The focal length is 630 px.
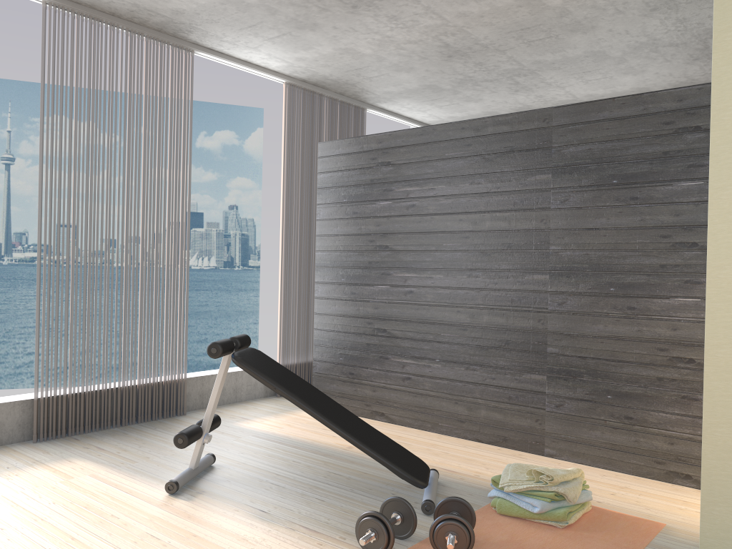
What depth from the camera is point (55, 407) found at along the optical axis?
13.1 ft

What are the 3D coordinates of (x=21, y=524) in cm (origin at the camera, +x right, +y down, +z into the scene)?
(-147, 106, 269)

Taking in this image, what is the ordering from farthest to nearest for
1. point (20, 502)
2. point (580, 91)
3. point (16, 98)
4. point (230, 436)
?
point (16, 98) > point (580, 91) > point (230, 436) > point (20, 502)

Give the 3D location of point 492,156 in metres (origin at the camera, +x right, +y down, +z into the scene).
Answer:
(0.83, -0.77, 4.13)

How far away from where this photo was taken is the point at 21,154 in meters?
30.2

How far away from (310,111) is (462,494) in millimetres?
3757

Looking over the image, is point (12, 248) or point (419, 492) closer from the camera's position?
point (419, 492)

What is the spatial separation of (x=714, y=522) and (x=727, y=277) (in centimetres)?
97

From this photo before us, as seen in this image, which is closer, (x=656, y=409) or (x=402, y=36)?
(x=656, y=409)

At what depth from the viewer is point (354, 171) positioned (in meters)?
4.89

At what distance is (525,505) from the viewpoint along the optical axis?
9.35 feet

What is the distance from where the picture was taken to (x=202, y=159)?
33.2 metres

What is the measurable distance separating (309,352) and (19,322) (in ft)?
96.3

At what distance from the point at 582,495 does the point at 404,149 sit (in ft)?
8.69

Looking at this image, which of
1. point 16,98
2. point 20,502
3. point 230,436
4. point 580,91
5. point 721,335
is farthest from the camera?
point 16,98

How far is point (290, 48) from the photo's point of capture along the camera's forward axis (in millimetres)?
4745

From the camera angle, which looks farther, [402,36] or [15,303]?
[15,303]

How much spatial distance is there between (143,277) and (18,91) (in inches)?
1220

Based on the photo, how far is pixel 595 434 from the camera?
12.1 feet

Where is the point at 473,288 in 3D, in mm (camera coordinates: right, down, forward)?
(716, 93, 4220)

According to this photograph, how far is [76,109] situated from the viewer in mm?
4070

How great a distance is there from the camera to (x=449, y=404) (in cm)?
432

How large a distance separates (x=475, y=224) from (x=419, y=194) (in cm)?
51
